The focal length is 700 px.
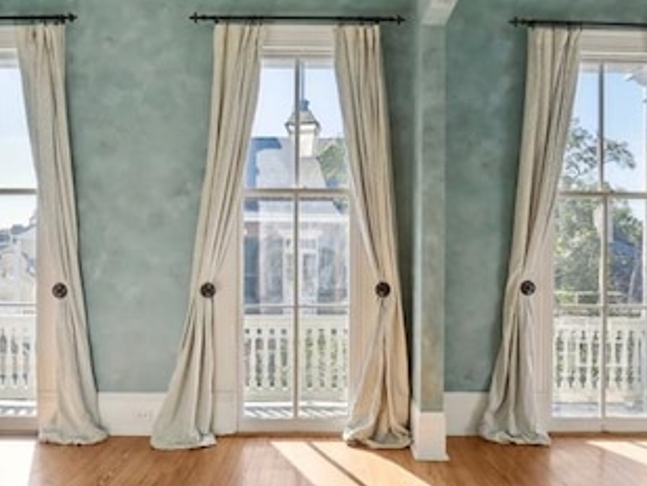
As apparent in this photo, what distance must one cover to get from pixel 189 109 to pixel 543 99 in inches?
95.9

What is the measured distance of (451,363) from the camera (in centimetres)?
482

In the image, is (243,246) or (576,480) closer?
(576,480)

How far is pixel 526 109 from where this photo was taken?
4.76 m

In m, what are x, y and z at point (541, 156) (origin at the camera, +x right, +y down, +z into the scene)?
(1.49, -0.59, 4.75)

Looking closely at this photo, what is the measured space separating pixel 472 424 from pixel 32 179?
139 inches

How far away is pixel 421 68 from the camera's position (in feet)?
14.4

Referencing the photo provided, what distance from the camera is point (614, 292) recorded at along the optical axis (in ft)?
16.1

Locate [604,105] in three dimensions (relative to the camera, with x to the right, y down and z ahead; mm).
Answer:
(1996, -972, 4954)

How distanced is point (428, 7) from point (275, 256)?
6.33 feet

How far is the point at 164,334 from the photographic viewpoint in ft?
15.9

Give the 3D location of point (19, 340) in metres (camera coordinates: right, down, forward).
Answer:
(-2.14, 0.69, 4.91)

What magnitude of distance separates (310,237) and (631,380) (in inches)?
98.3

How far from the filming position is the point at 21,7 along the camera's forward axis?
490 centimetres

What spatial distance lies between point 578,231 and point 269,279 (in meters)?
2.23

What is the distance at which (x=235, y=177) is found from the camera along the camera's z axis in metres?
4.75

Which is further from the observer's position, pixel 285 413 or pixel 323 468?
pixel 285 413

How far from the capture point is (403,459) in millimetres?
4268

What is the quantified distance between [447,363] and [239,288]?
1537mm

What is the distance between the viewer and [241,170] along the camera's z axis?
4754mm

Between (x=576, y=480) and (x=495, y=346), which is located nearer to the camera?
(x=576, y=480)
